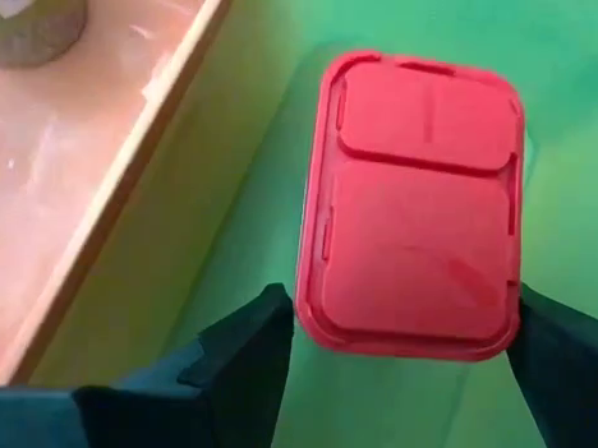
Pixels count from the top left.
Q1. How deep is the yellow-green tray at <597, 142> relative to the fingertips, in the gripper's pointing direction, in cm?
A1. 5.7

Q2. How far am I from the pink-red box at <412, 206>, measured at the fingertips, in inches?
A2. 1.3

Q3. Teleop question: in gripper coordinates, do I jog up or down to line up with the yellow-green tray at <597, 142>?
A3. up

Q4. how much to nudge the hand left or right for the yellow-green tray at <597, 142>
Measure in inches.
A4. right 3.1

